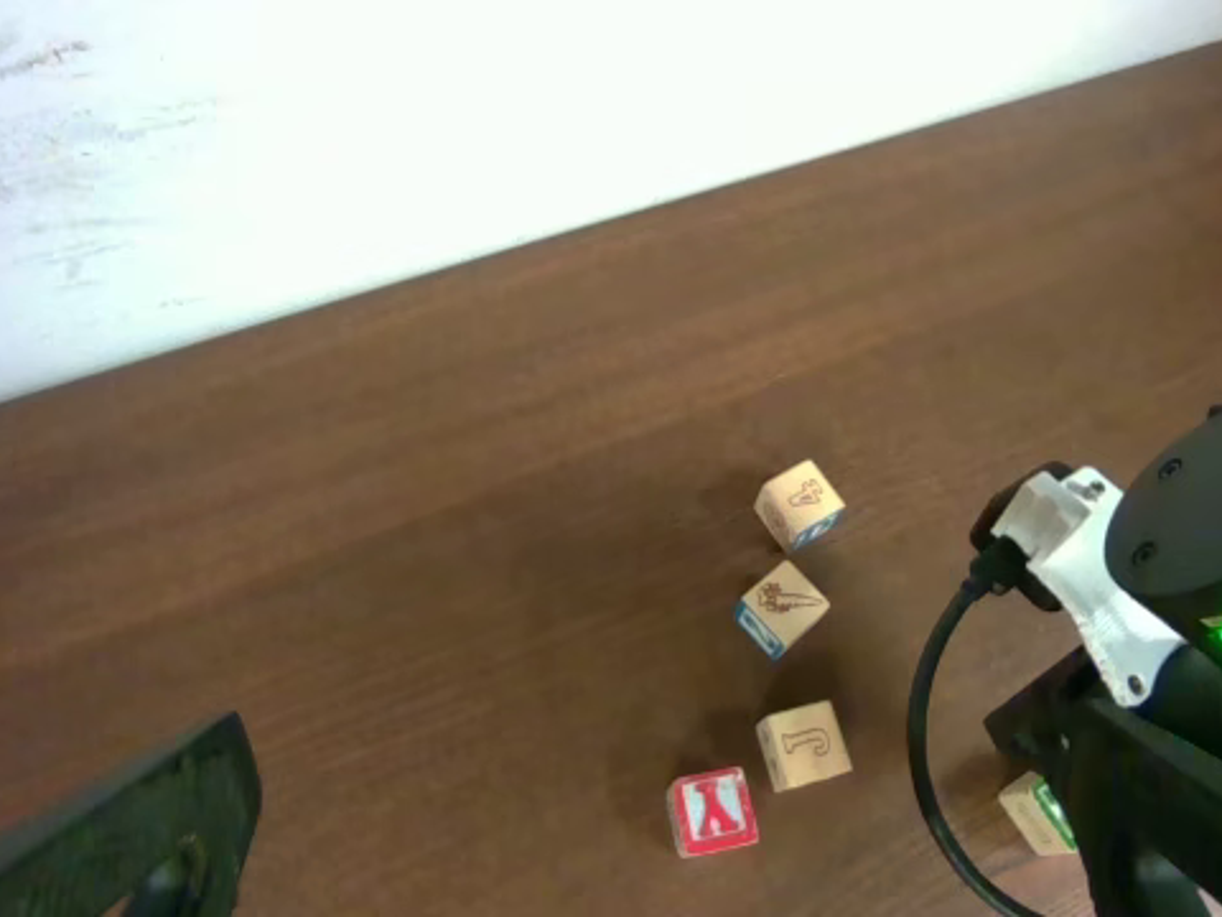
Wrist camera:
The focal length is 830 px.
Can you estimate how wide the block at [803, 739] actually is, in mm? around 35 mm
